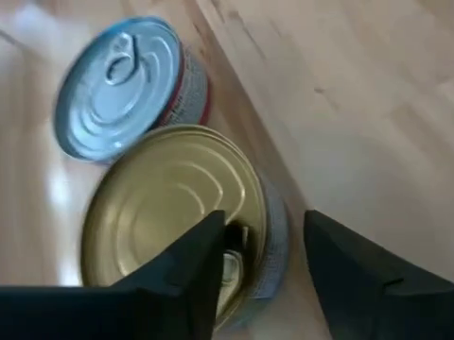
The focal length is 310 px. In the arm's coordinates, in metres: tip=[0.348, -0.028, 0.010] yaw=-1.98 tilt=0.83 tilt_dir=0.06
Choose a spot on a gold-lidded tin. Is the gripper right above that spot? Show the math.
Gold-lidded tin: at (183, 176)
Where the gripper would land: (268, 226)
Gap right in the picture: about -0.031 m
Gap up in the picture: about 0.020 m
Picture right, in the arm's axes = (cos(yaw), sin(yaw)) = (cos(-1.98), sin(-1.98)) = (-0.398, -0.917)
Picture up, in the arm's axes = (-sin(yaw), cos(yaw)) = (0.917, -0.398)
Move = gap right * picture right + gap up * picture up = -0.031 * (-0.398, -0.917) + 0.020 * (0.917, -0.398) = (0.031, 0.020) m
Target = tip + move = (0.348, -0.028) + (0.031, 0.020) = (0.379, -0.008) m
Length of the move = sqrt(0.031^2 + 0.020^2) = 0.037 m
Lined up (within 0.02 m)? 0.037 >= 0.02, so no
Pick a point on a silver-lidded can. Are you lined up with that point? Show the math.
Silver-lidded can: at (134, 90)
Where the gripper would land: (268, 226)
Gap right in the picture: about -0.065 m
Gap up in the picture: about 0.073 m
Picture right, in the arm's axes = (cos(yaw), sin(yaw)) = (cos(-1.98), sin(-1.98)) = (-0.398, -0.917)
Picture up, in the arm's axes = (-sin(yaw), cos(yaw)) = (0.917, -0.398)
Move = gap right * picture right + gap up * picture up = -0.065 * (-0.398, -0.917) + 0.073 * (0.917, -0.398) = (0.093, 0.031) m
Target = tip + move = (0.348, -0.028) + (0.093, 0.031) = (0.441, 0.003) m
Length of the move = sqrt(0.093^2 + 0.031^2) = 0.098 m
Lined up (within 0.02 m)? 0.098 >= 0.02, so no
